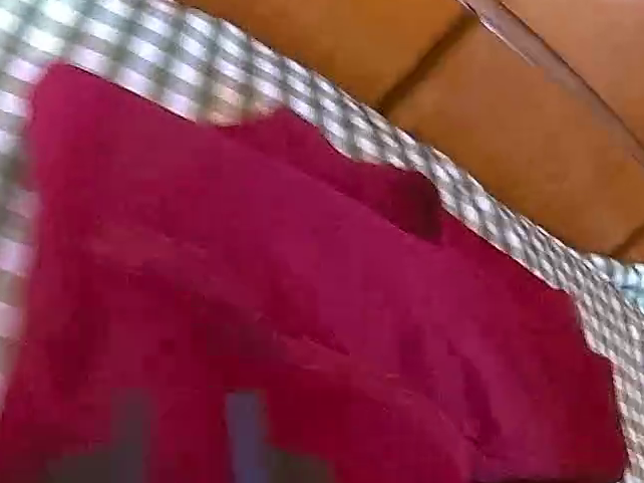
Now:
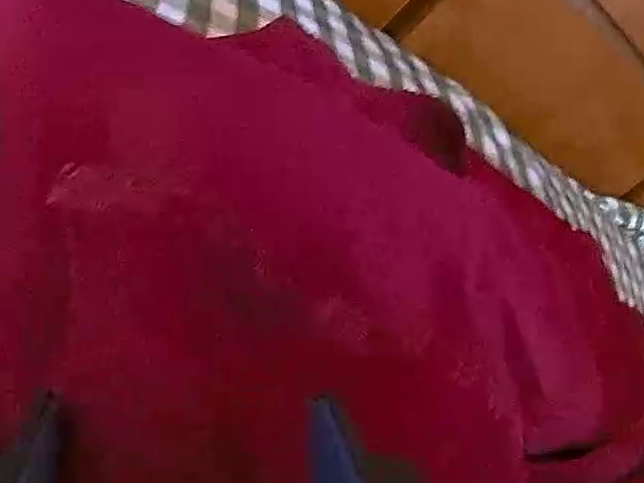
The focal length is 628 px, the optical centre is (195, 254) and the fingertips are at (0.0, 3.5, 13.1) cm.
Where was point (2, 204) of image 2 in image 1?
[41, 265]
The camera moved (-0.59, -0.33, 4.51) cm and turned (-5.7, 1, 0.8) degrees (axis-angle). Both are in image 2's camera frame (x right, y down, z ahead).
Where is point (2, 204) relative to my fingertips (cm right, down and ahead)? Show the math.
Same point in image 1: (41, 265)
Lens distortion: too large to triangulate
Estimated depth ≈ 16.6 cm
Right of the camera ≈ -5.3 cm
Down from the camera ≈ -1.4 cm
From the fingertips = (right, down, depth) - fingertips = (-5.3, -1.4, 16.6) - (0.0, 3.5, 13.1) = (-5.3, -4.9, 3.5) cm
Between the fingers? no
